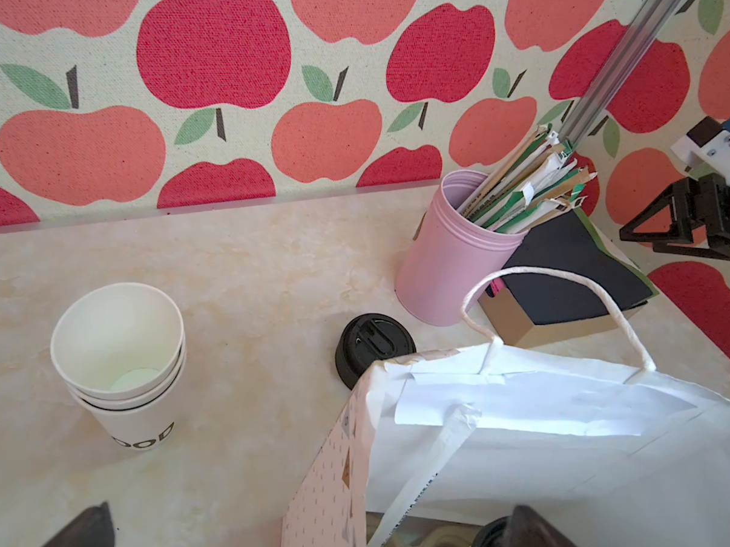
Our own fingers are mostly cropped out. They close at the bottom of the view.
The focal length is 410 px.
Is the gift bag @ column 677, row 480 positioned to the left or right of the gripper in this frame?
right
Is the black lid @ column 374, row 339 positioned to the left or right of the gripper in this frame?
right
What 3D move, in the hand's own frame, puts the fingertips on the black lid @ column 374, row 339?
right 81 mm / down 161 mm / forward 324 mm
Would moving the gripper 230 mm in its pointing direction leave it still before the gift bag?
no
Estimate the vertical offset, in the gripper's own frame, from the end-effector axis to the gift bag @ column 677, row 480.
down 110 mm
